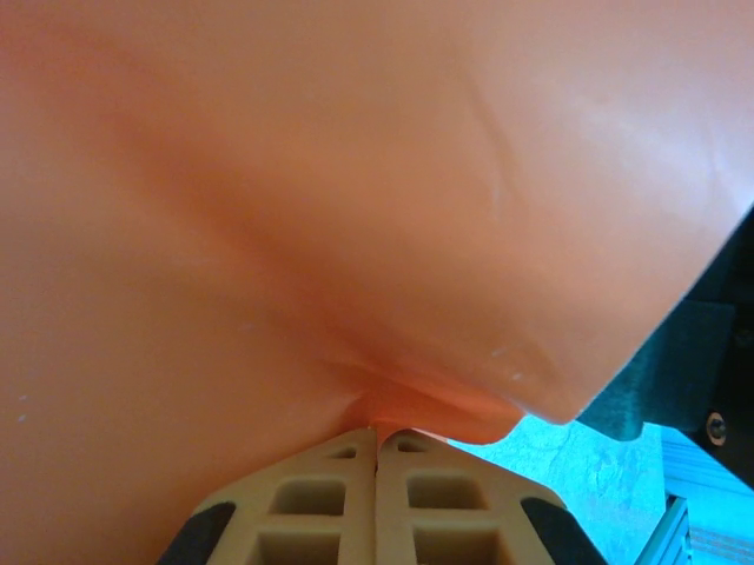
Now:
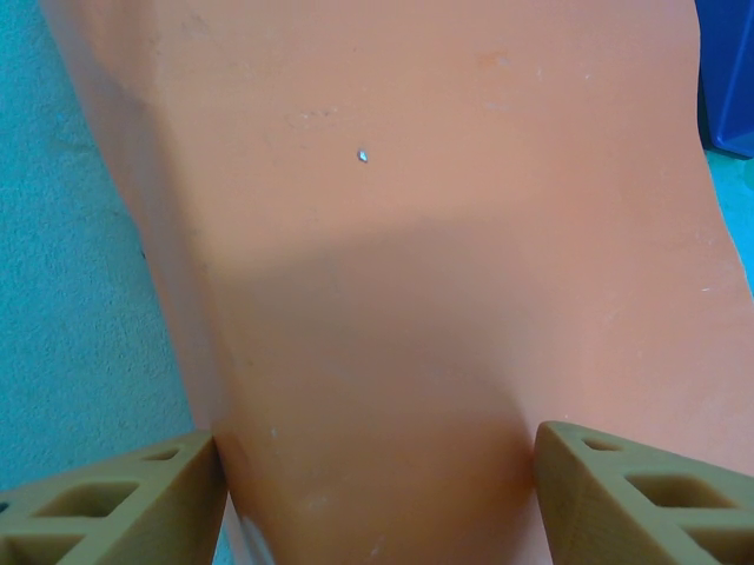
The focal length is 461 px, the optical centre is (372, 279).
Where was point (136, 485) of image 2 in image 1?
on the gripper
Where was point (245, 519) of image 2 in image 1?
moved
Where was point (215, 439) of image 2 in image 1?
on the gripper
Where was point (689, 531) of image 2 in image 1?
on the gripper
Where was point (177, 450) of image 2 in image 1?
on the gripper
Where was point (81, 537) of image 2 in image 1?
on the gripper
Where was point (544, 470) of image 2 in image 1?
on the gripper
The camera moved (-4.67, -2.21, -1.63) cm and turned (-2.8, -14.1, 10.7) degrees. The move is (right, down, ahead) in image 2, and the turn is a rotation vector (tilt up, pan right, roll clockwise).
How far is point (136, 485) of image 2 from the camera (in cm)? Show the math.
Same point in image 1: it moves with the camera, so can't triangulate
Depth by eye ≈ 7.0 cm
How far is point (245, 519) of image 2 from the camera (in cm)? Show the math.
Same point in image 1: it moved, so can't triangulate
Depth by eye ≈ 8.4 cm
